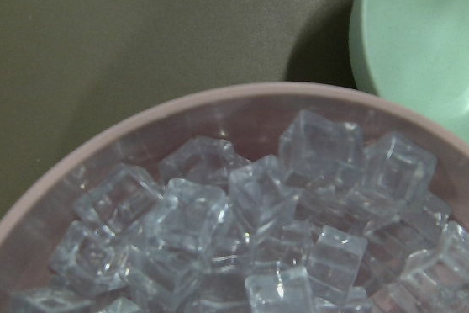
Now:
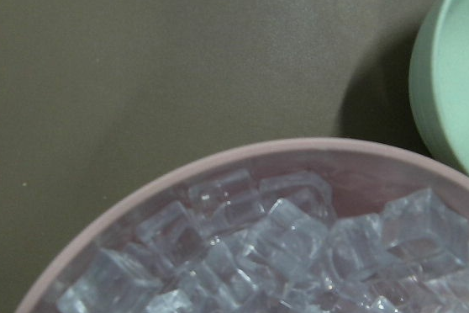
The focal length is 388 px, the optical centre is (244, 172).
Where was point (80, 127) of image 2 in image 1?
[11, 87]
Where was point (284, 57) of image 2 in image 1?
[226, 18]
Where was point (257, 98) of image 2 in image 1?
[198, 60]
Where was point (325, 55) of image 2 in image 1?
[269, 16]
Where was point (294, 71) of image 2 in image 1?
[237, 32]
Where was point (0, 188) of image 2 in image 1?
out of view
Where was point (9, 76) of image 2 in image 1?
out of view
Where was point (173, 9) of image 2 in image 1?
out of view
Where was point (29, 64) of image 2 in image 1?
out of view
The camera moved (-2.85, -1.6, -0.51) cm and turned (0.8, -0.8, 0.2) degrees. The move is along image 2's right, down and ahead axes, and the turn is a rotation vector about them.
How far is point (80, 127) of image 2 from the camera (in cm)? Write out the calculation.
In image 1: (11, 87)
Lens distortion: small
Corrected for the turn = (11, 87) rotated by (-0.8, 0.8, -0.2) degrees = (19, 94)
Disparity in x = 19 - 80 = -61 px
Pixels from centre = 19 - 244 = -225 px
Depth = (focal length * move right - pixels from centre * move ahead) / disparity = (388 * (-2.85) - (-225) * (-0.51)) / (-61) = (-1105.8 - 114.75) / (-61) = -1220.55 / (-61) = 20.0 cm
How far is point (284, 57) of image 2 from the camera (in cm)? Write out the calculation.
In image 1: (226, 18)
Lens distortion: small
Corrected for the turn = (226, 18) rotated by (-0.8, 0.8, -0.2) degrees = (231, 24)
Disparity in x = 231 - 284 = -53 px
Pixels from centre = 231 - 244 = -13 px
Depth = (focal length * move right - pixels from centre * move ahead) / disparity = (388 * (-2.85) - (-13) * (-0.51)) / (-53) = (-1105.8 - 6.63) / (-53) = -1112.43 / (-53) = 21.0 cm
